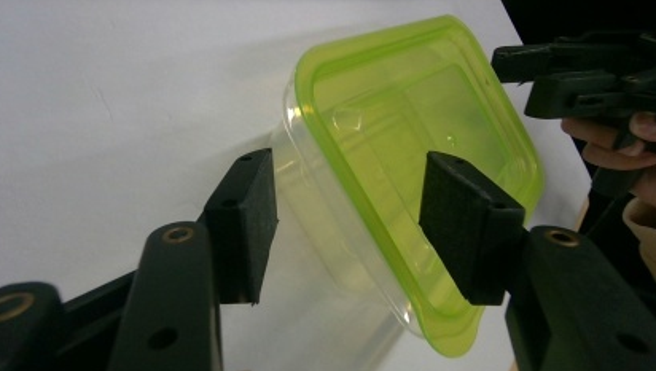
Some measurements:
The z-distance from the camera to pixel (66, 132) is 10.7 cm.
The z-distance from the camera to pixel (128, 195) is 11.3 cm.
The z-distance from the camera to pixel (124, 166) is 11.4 cm.
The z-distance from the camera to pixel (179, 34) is 14.1 cm.
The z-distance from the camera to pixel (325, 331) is 14.1 cm.
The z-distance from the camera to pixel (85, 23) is 12.0 cm.
